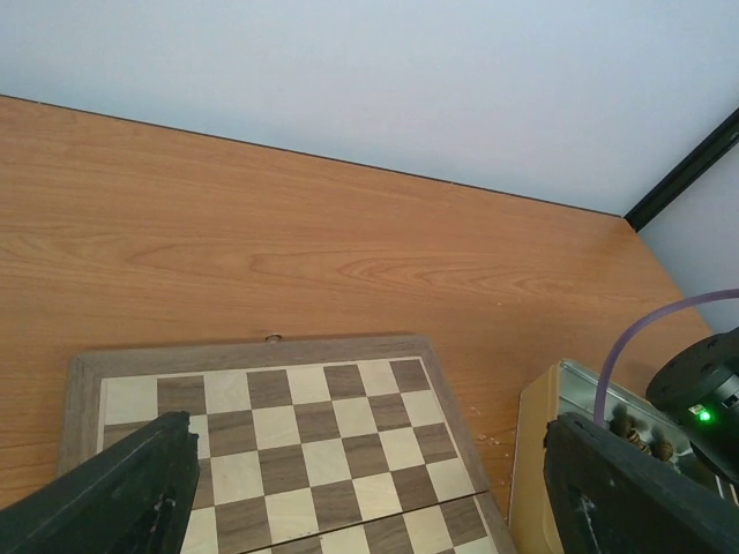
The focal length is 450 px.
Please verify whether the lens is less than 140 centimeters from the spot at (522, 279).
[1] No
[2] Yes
[2] Yes
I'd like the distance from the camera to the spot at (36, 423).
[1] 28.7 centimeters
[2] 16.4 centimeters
[1] 28.7 centimeters
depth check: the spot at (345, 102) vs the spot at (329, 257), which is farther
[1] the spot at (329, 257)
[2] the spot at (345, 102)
[2] the spot at (345, 102)
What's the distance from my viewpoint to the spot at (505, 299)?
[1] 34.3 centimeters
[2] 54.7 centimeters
[2] 54.7 centimeters
